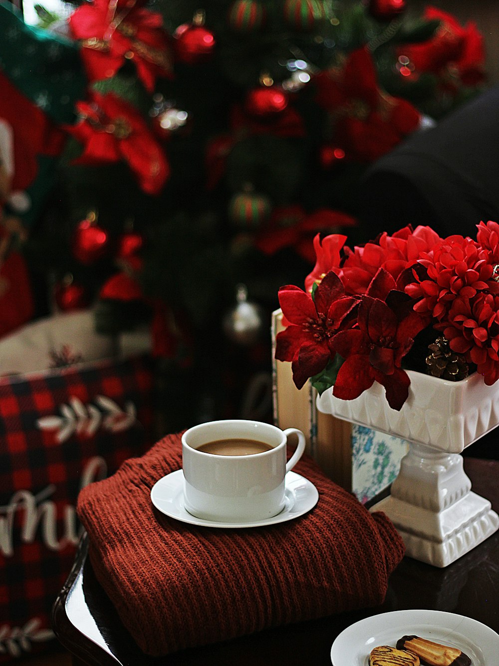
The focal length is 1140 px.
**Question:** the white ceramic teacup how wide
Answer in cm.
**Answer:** Roughly 11 cm

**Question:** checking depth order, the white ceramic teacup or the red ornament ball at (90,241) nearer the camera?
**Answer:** The white ceramic teacup

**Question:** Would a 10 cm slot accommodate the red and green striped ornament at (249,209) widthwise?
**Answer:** Yes

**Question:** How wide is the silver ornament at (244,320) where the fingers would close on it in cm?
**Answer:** Roughly 6 cm

